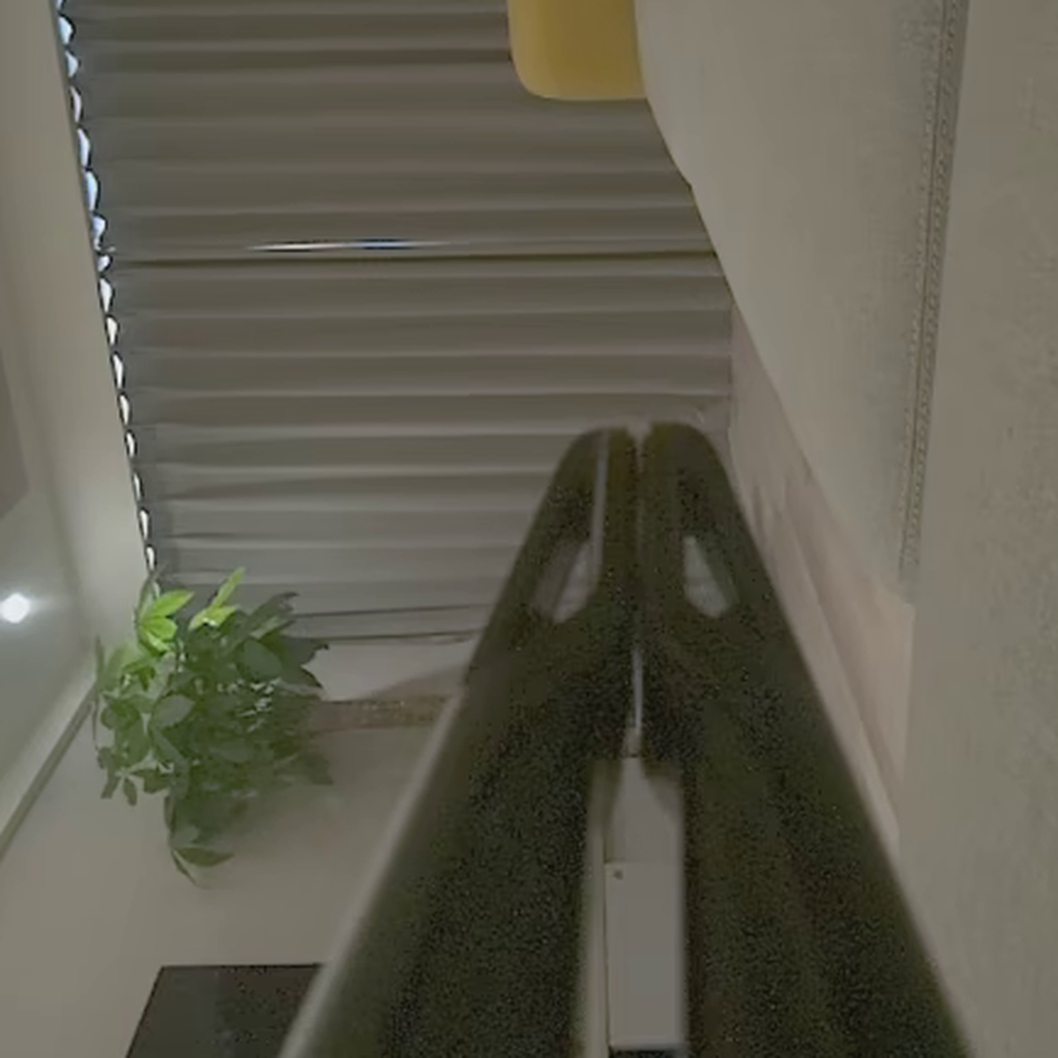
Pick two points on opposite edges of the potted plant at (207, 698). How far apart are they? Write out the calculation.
Real size ≈ 71.8 cm
Edges: (204, 606), (214, 864)
Size in the image = sqrt((214 - 204)^2 + (864 - 606)^2) = 258 px
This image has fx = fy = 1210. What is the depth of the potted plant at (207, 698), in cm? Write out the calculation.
Distance from the camera = focal length * real size / size in the image = 1210 * 71.8 / 258 = 336.7 cm
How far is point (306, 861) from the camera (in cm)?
327.4
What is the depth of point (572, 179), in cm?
374.5
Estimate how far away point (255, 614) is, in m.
3.488
